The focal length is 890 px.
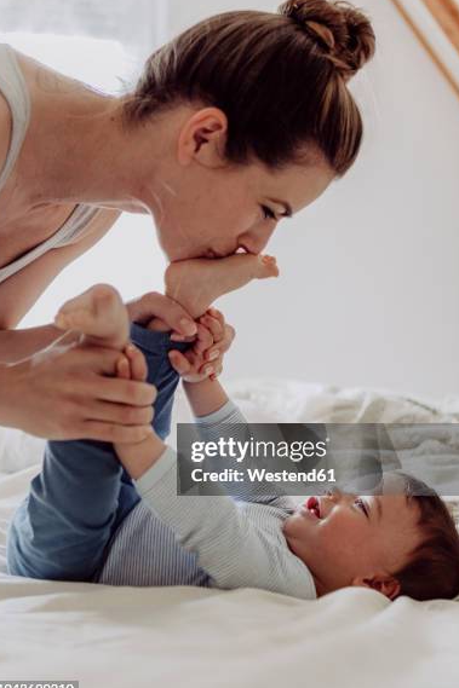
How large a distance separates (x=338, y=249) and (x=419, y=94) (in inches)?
21.7

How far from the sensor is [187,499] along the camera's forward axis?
1.08 meters

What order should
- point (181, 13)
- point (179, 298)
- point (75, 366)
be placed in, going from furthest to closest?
1. point (181, 13)
2. point (179, 298)
3. point (75, 366)

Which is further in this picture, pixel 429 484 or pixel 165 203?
pixel 429 484

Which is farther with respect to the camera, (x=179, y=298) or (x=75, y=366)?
(x=179, y=298)

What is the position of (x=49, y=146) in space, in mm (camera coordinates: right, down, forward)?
(-215, -236, 1057)

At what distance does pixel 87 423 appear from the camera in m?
0.90

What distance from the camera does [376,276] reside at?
2.90 meters

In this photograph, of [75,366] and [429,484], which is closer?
[75,366]

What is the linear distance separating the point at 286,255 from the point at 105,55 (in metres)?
0.84

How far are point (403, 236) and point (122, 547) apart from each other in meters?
1.95

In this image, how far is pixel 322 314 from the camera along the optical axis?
2922mm

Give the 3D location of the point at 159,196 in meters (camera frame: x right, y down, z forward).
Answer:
(-0.08, -0.17, 1.04)

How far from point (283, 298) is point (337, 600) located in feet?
6.20

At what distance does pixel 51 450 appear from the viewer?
1069mm

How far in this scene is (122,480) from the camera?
1248 millimetres

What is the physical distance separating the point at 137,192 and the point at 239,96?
0.17 metres

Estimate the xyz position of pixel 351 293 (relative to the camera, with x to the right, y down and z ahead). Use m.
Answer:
(0.40, -0.17, 2.91)

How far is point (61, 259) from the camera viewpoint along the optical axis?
4.52ft

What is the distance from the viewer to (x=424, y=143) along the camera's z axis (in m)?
2.84

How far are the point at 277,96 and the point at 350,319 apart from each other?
2007mm

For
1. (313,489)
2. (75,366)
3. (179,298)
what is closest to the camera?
(75,366)

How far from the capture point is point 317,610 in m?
1.05
